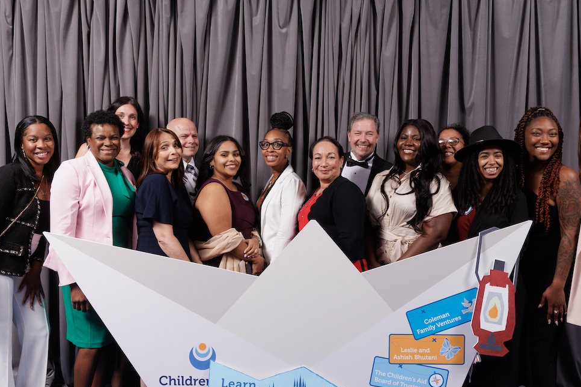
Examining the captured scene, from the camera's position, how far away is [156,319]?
192 centimetres

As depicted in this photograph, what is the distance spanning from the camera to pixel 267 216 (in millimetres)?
2539

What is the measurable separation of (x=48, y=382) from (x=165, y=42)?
2247mm

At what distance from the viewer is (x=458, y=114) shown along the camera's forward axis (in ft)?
9.85

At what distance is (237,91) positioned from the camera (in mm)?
3096

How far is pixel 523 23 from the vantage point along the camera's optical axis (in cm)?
297

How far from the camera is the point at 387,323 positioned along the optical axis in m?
1.84

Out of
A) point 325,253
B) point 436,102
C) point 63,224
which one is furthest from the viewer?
point 436,102

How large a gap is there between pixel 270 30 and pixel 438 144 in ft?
4.39

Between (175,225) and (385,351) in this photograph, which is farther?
(175,225)

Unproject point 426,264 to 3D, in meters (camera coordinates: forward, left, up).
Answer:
(1.82, -0.51, -0.27)

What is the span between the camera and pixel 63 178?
2.25 metres

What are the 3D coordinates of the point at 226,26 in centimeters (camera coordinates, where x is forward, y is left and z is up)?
(307, 39, 102)

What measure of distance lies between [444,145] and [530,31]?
38.2 inches

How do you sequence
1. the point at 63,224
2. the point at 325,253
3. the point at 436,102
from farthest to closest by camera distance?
the point at 436,102, the point at 63,224, the point at 325,253

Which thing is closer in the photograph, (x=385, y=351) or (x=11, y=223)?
(x=385, y=351)

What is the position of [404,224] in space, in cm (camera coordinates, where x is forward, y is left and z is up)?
(241, -56, -15)

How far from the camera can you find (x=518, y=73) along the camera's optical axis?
2966 millimetres

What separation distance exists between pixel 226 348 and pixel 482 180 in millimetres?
1371

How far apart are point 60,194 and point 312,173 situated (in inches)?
56.9

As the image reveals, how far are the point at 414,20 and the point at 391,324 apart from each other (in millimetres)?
1992

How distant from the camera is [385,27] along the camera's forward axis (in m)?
2.98
